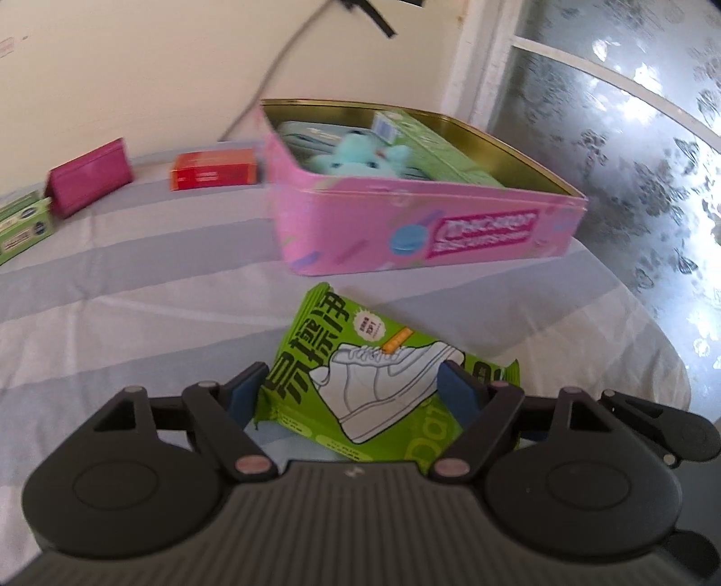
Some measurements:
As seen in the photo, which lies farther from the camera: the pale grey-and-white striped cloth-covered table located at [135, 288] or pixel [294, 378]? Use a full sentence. Comparing pixel [294, 378] and the pale grey-and-white striped cloth-covered table located at [135, 288], the more distant object is the pale grey-and-white striped cloth-covered table located at [135, 288].
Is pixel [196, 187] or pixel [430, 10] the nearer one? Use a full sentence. In this photo, of pixel [196, 187] and pixel [430, 10], the one closer to the camera is pixel [196, 187].
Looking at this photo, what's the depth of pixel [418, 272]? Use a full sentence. The estimated depth of pixel [418, 272] from the camera is 0.245 m.
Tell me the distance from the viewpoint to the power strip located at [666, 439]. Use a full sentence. There isn't a power strip in this view.
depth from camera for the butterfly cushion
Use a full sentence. I'd need a view that shows the butterfly cushion, and this one doesn't.
